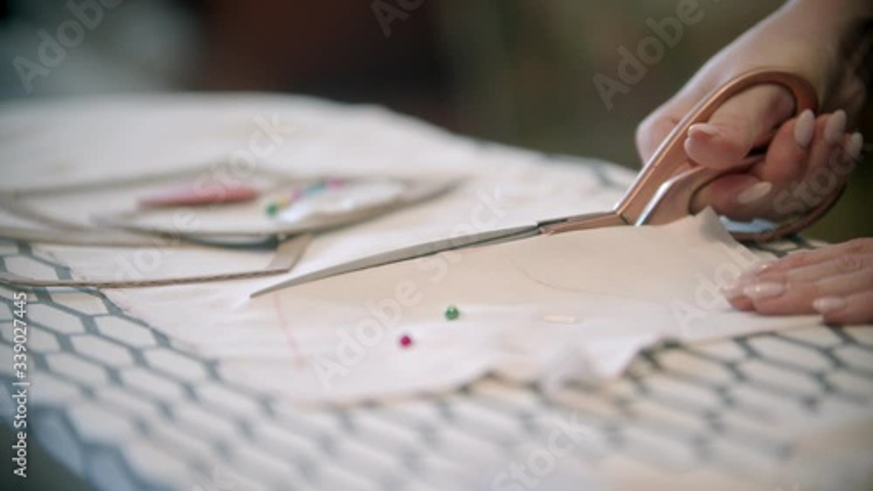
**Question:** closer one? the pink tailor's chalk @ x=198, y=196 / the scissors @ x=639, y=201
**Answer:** The scissors, I think.

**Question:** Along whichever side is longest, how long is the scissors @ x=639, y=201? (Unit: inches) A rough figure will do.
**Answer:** My estimate is 9 inches.

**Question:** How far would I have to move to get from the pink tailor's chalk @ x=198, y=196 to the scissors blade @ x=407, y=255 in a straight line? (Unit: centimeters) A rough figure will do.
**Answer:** ~16 centimeters

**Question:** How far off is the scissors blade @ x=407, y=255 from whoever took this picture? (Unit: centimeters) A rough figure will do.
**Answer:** Roughly 46 centimeters from the viewpoint.

